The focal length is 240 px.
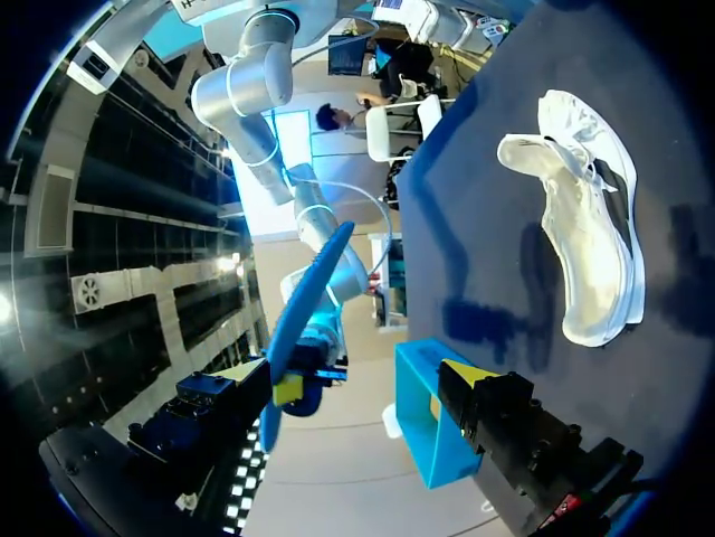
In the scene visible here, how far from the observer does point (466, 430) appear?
0.066 meters

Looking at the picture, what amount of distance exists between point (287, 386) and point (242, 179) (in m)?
1.868

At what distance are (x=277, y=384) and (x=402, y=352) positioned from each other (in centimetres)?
51.3

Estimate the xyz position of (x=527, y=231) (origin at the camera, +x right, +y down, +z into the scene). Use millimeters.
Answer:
(281, -70, 306)

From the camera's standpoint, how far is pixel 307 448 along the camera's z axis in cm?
181.4

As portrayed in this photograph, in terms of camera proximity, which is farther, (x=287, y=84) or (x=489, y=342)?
(x=489, y=342)

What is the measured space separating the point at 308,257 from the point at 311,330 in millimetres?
2033

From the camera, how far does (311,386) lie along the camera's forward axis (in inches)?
11.73

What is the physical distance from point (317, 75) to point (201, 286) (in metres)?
4.727

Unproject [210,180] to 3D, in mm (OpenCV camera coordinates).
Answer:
(-3566, -2297, 4705)

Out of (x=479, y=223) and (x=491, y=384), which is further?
(x=479, y=223)

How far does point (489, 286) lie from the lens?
16.92 inches

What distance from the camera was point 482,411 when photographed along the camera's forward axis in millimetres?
59

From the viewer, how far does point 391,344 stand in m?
2.713

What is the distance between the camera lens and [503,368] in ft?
1.237

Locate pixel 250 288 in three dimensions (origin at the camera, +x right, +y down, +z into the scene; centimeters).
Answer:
(-285.5, 38.4, 601.3)

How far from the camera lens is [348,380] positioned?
2.554 m

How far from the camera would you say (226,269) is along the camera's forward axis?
17.941 feet

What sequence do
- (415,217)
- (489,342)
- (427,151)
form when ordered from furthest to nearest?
(415,217)
(427,151)
(489,342)

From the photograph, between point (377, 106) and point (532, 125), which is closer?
point (532, 125)

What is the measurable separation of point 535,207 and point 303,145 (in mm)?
1685

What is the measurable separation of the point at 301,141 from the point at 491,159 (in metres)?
1.548

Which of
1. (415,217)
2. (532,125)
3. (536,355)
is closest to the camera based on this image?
(532,125)
